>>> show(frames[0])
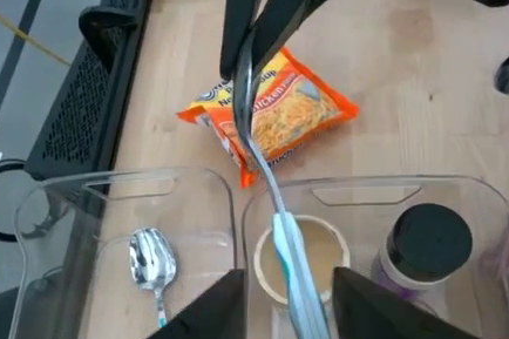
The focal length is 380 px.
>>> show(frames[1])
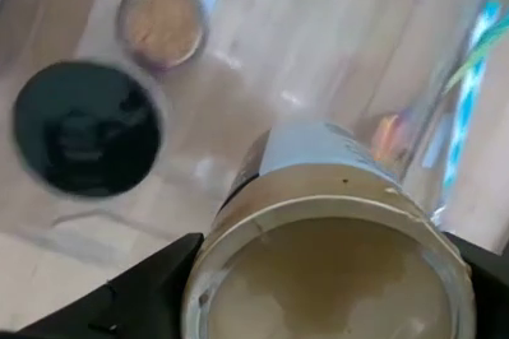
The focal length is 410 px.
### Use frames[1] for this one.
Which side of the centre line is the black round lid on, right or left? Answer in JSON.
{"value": "left"}

